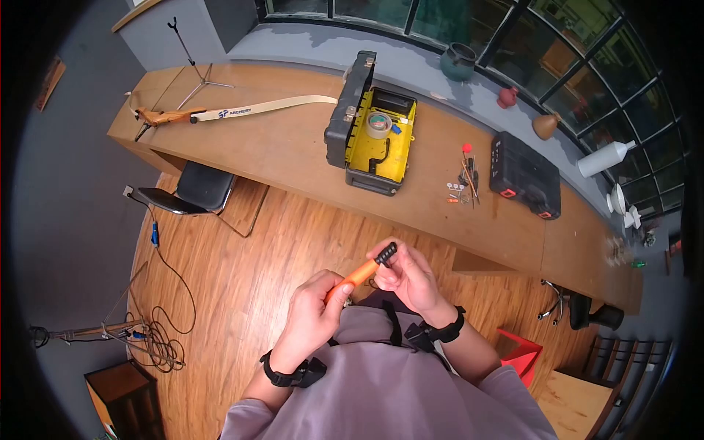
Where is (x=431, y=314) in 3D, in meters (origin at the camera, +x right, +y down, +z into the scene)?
(0.119, 0.137, 0.318)

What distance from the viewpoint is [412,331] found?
34.5 centimetres

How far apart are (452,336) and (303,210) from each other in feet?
4.38

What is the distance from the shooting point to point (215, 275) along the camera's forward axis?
1368mm

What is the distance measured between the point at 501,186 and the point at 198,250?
189.3 cm

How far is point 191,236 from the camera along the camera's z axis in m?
1.40

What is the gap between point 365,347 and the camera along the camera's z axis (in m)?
0.36

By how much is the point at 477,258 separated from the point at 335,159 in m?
1.43

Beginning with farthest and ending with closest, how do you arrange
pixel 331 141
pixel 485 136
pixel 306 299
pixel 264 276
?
pixel 264 276
pixel 485 136
pixel 331 141
pixel 306 299

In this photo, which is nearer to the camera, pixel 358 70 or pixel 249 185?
pixel 358 70

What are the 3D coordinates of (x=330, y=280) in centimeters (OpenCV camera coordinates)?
(-3.6, 7.9, 32.1)

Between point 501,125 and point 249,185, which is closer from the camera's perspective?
point 501,125

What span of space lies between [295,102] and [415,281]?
2.571 ft

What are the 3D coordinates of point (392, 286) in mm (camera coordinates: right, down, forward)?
(58, 92, 333)

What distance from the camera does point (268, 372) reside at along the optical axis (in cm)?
27.6

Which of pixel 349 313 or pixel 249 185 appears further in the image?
pixel 249 185

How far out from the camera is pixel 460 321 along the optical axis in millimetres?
324

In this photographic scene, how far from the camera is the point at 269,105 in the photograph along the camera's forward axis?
72.5 cm

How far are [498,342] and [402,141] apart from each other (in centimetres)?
198.4

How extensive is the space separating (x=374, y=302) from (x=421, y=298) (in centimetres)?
36.1

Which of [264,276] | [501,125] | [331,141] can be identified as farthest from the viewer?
[264,276]

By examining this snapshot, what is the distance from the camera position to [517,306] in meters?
1.62

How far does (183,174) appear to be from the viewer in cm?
105.4
